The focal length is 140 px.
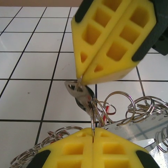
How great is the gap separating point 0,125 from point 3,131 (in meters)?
0.01

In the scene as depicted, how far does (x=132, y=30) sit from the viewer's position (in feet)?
0.27

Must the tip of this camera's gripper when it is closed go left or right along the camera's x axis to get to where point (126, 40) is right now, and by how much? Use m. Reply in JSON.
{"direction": "right", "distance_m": 0.022}

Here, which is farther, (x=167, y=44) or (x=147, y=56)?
(x=147, y=56)

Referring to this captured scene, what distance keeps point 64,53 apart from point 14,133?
0.23m

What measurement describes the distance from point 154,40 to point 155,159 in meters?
0.20

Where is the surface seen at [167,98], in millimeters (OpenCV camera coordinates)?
(173, 30, 274)

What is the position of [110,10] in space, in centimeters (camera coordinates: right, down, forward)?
(1.6, -4.5, 8.2)

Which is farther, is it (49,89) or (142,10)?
(49,89)

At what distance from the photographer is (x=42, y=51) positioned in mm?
388

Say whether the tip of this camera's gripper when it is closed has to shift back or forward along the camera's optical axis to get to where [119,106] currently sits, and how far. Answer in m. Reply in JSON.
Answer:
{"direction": "forward", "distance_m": 0.175}

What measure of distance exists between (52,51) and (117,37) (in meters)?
0.33

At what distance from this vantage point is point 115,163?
0.194ft

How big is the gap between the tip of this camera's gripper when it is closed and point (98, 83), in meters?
0.04

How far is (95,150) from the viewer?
0.07 m

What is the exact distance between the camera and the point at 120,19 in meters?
0.08

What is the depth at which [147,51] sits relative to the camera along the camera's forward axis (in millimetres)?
81

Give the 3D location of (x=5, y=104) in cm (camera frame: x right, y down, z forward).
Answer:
(-15.6, 4.1, 28.4)

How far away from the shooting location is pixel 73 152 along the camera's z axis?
0.07 m

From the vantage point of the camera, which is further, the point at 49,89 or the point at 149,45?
the point at 49,89

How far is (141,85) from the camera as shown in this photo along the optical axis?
299mm

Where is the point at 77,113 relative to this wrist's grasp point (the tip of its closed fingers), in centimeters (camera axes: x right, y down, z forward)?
(-1.9, 2.1, 17.0)

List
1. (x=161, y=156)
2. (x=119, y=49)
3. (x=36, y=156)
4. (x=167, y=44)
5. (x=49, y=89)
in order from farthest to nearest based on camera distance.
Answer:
(x=49, y=89) → (x=161, y=156) → (x=167, y=44) → (x=119, y=49) → (x=36, y=156)

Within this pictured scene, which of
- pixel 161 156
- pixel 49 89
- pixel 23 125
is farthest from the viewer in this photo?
pixel 49 89

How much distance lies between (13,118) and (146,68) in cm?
31.1

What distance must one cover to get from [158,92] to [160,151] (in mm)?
120

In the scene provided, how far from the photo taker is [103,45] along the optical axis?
0.09m
